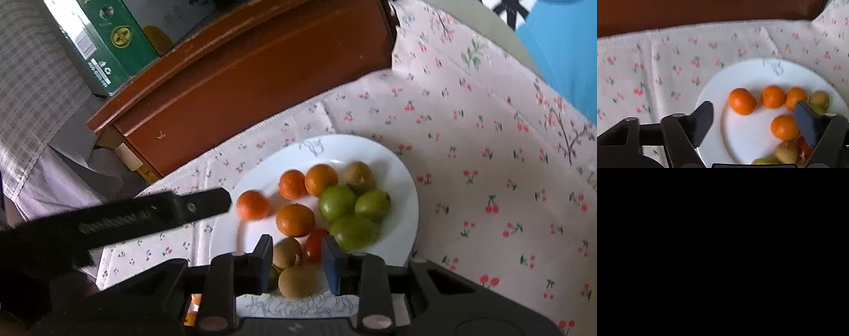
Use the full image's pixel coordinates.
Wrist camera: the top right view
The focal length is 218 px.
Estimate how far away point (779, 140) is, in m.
0.234
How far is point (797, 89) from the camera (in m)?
0.258
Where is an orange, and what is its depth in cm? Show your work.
Location: (742, 101)
Opposite edges: (731, 91), (752, 112)
Size in the image = √((752 − 731)² + (112 − 91)²) = 30 px
True size ≈ 3.2 cm
Depth = focal length × true size / size in the image = 218 × 3.2 / 30 = 23.3 cm
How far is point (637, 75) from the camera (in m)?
0.248
